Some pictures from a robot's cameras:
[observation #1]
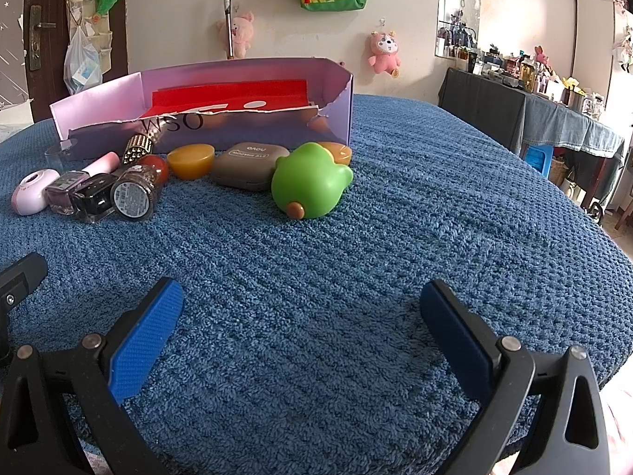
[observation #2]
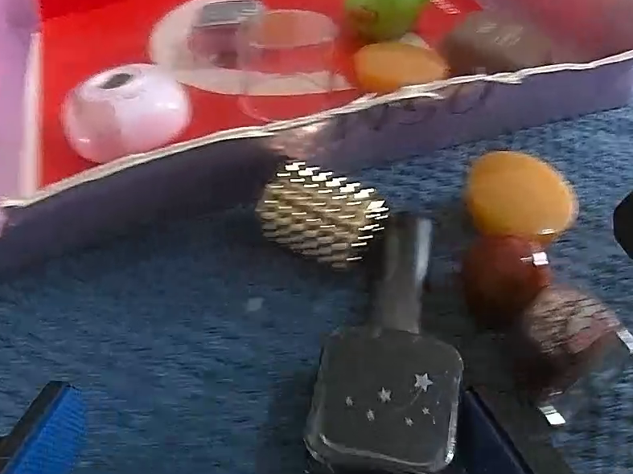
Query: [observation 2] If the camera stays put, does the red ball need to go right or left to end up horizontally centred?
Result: left
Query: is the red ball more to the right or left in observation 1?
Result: left
